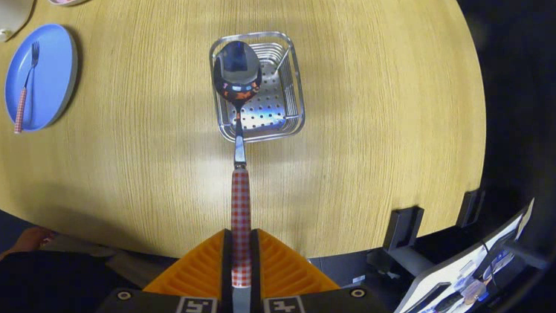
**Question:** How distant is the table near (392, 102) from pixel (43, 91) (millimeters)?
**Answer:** Roughly 551 mm.

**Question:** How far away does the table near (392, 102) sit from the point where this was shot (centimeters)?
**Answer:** Depth: 31.2 cm.

